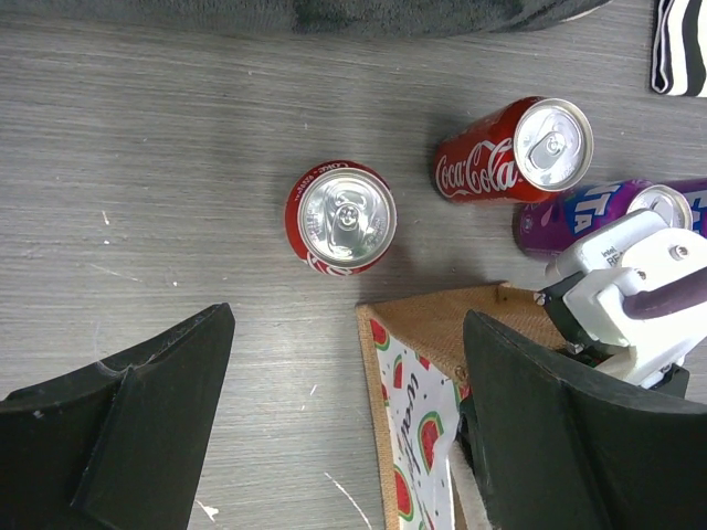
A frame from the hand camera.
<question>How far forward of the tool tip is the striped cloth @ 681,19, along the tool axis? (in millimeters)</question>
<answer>329</answer>
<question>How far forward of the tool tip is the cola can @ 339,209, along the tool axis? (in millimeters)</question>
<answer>88</answer>
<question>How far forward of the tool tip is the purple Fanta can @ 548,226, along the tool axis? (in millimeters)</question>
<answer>154</answer>
